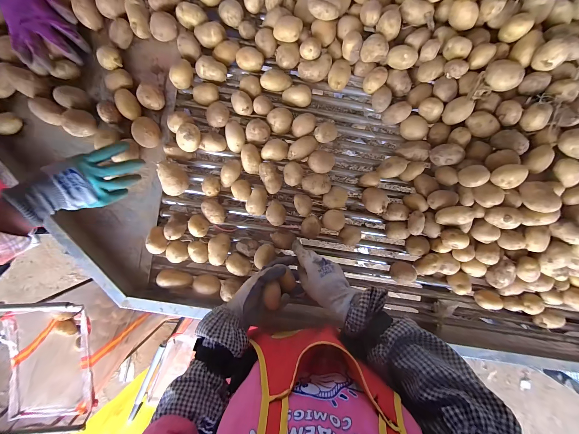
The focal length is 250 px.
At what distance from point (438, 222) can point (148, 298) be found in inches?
25.31

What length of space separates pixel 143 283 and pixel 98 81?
1.521 feet

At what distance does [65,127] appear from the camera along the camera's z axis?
0.500 meters

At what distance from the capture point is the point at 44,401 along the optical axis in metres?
0.678

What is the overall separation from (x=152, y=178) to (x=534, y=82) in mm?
786

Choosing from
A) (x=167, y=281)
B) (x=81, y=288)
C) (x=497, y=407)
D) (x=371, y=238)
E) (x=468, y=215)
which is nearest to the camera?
(x=497, y=407)

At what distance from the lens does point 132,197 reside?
548 mm

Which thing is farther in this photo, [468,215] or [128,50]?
[128,50]

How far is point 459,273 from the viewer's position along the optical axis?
545 mm

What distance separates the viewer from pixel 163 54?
54.0cm

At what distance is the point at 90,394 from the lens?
0.652 metres

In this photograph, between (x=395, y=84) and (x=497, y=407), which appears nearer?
(x=497, y=407)

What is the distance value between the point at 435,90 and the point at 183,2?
1.794ft

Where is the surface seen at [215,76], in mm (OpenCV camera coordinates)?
(-153, -293, 512)

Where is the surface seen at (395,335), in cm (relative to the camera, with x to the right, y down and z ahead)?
(15.4, 17.2, 35.7)

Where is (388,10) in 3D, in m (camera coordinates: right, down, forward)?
(0.194, -0.408, 0.485)

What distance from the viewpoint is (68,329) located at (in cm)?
87.7

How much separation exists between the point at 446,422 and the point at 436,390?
3.1 centimetres

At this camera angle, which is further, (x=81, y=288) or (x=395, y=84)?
(x=81, y=288)

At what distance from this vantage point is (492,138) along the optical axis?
494 mm

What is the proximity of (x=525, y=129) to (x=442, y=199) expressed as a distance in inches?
7.60

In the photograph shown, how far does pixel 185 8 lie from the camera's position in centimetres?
50.4

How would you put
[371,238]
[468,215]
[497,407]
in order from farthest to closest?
1. [371,238]
2. [468,215]
3. [497,407]
